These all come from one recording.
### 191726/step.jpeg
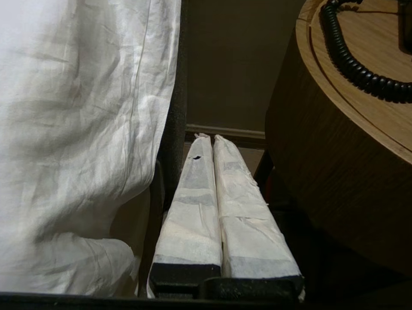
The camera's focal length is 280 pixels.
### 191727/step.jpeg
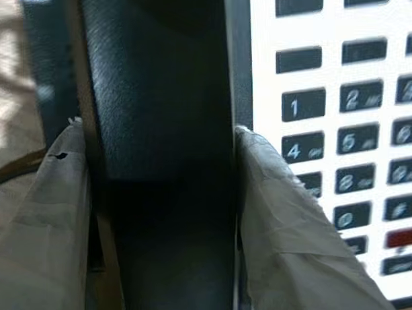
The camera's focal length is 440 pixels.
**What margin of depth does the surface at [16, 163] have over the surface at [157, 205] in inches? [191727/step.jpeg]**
2.3

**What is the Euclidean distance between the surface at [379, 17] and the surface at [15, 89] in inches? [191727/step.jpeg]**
5.5

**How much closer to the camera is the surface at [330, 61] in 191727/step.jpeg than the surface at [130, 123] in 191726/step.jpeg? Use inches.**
3.4

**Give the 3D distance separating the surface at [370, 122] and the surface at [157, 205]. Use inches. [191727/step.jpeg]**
3.5

